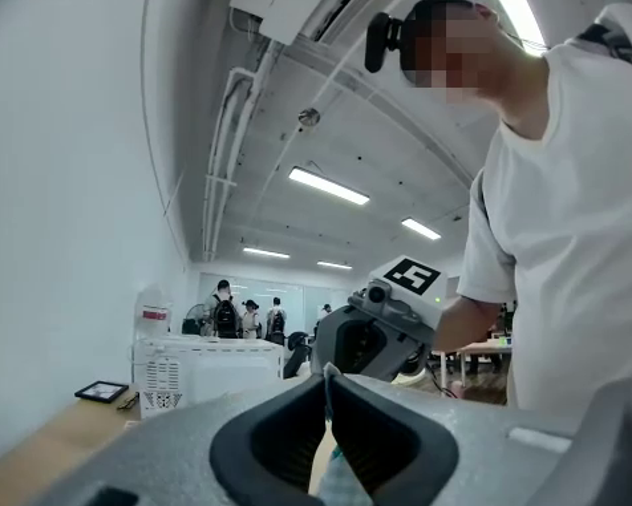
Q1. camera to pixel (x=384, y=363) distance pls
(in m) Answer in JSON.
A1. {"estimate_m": 0.151}

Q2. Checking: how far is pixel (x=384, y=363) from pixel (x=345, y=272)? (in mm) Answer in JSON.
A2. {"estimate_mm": 6307}

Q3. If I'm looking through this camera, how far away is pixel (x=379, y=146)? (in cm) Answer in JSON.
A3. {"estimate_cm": 295.8}

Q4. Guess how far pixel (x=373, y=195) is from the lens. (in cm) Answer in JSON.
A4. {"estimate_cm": 414.3}

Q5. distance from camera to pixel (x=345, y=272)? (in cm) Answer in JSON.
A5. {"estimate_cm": 637.0}

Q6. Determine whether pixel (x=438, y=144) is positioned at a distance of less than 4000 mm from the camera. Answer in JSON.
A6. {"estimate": true}

